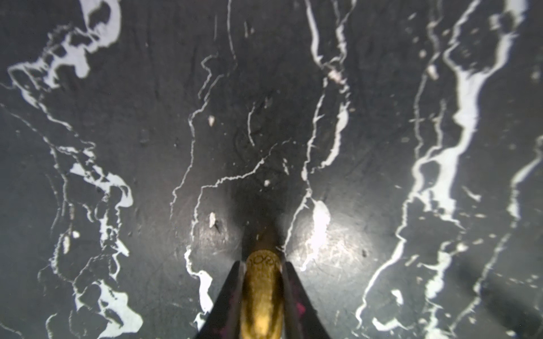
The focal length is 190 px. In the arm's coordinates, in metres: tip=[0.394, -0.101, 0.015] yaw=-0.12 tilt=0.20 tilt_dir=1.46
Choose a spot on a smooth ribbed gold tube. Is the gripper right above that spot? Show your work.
Smooth ribbed gold tube: pixel (263, 283)
Where the gripper would land: (265, 272)
Error right in the image ≈ -0.001 m
Error up in the image ≈ 0.007 m, ignoring height (the point only appears below the landing spot because of the viewpoint)
Image right, in the arm's axes = (cos(yaw), sin(yaw)) = (cos(-0.12), sin(-0.12)) = (0.993, -0.120)
Image up, in the arm's axes = (-sin(yaw), cos(yaw)) = (0.120, 0.993)
Move = error right × image right + error up × image up = -0.001 × (0.993, -0.120) + 0.007 × (0.120, 0.993) = (0.000, 0.007) m
Target = tip + move = (0.394, -0.101) + (0.000, 0.007) = (0.394, -0.094) m
Length of the move = √(0.000² + 0.007²) = 0.007 m
Lined up (within 0.02 m)? 0.007 < 0.02, so yes
